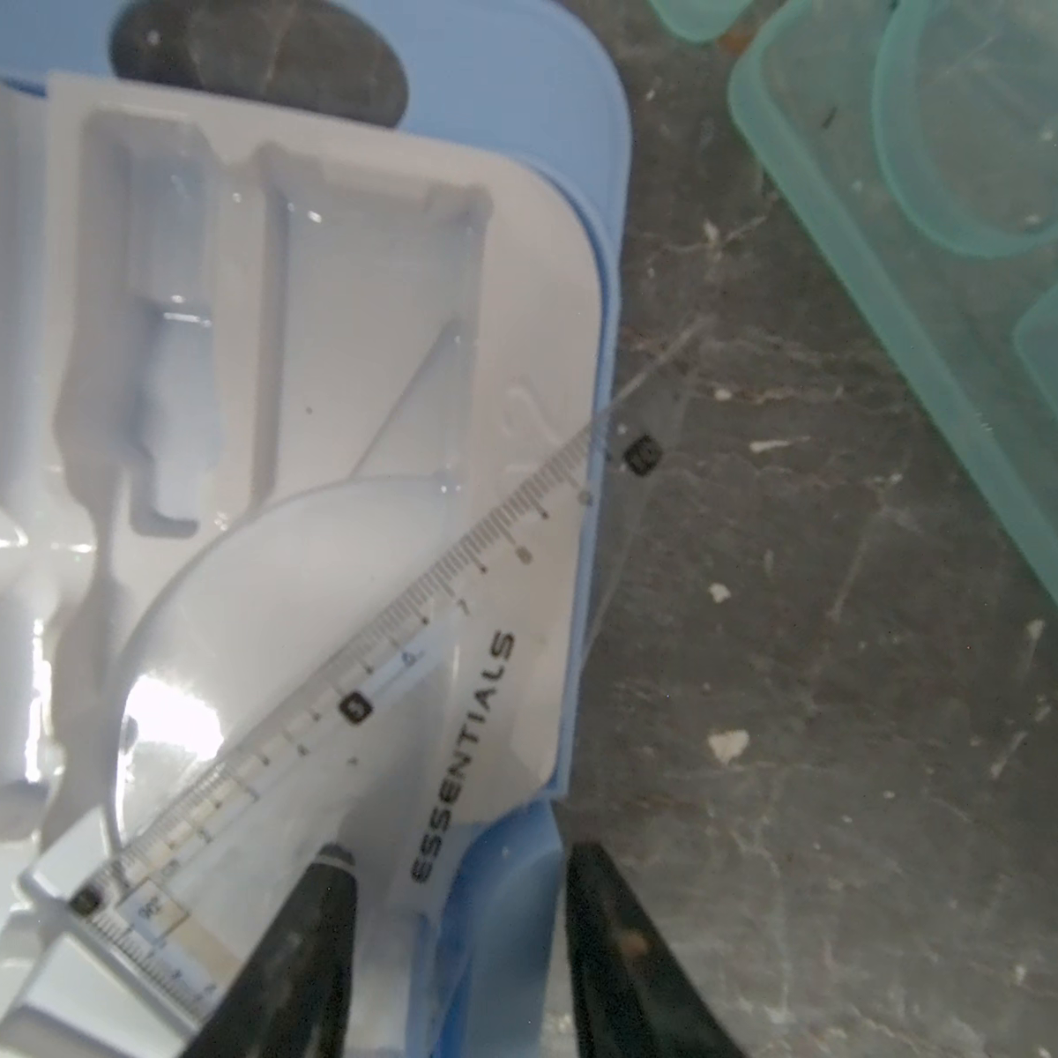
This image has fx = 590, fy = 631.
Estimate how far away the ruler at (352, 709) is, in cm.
8.9
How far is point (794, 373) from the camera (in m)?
0.104
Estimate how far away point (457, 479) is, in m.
0.086
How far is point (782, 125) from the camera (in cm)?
9.7
